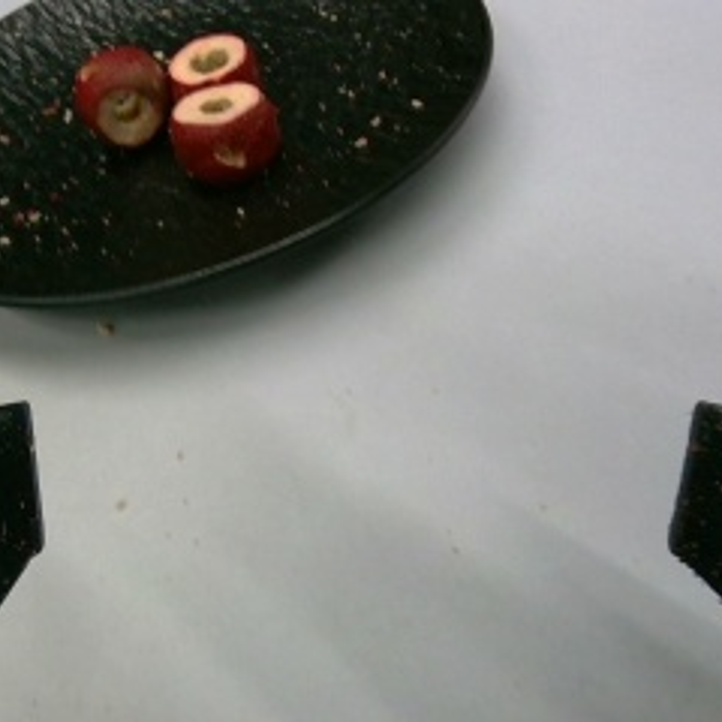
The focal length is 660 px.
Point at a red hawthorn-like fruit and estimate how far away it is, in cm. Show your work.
Position in the image: (118, 82)
Opposite edges: (91, 127), (157, 61)
Size in the image = √((157 − 91)² + (127 − 61)²) = 93 px
Physical size ≈ 2.9 cm
Distance from the camera = focal length × physical size / size in the image = 660 × 2.9 / 93 = 20.6 cm
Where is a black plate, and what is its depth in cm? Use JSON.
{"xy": [22, 218], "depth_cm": 19.8}
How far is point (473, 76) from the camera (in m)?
0.179
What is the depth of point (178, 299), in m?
0.183
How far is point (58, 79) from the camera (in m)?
0.250
